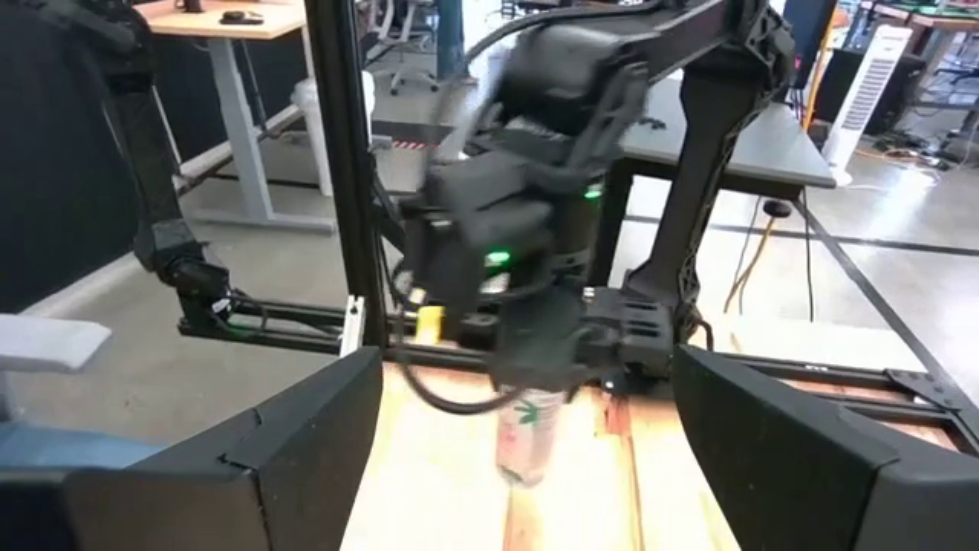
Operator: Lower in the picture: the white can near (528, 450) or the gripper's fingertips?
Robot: the white can near (528, 450)
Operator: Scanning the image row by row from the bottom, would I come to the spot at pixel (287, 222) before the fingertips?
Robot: no
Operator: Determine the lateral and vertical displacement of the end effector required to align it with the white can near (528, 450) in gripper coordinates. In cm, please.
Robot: 2.8 to the right, 25.0 down
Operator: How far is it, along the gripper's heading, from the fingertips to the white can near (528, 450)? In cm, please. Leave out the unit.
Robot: 27.1
